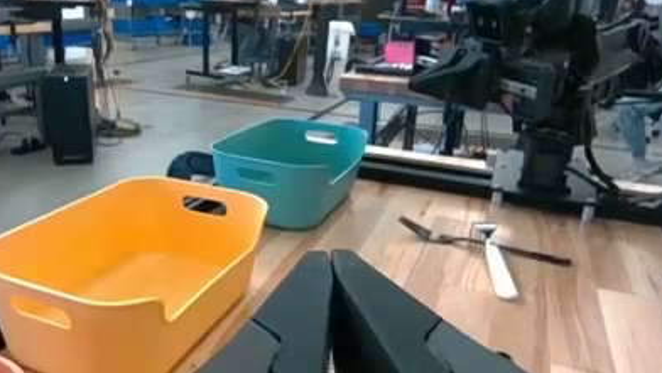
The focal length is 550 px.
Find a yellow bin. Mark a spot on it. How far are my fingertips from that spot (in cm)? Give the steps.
Where the fingertips would meet: pixel (334, 277), depth ≈ 11.0 cm
Yellow bin: pixel (117, 275), depth ≈ 48.2 cm
Forward = object depth − fingertip depth = 48.2 − 11.0 = 37.2 cm
Right of the fingertips ≈ -15.7 cm
Down from the fingertips ≈ 6.4 cm
Straight-line distance = √(forward² + right² + down²) = √(37.2² + (-15.7)² + 6.4²) = 40.9 cm
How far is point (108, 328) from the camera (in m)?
0.316
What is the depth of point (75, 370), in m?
0.341
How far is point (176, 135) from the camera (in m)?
4.147
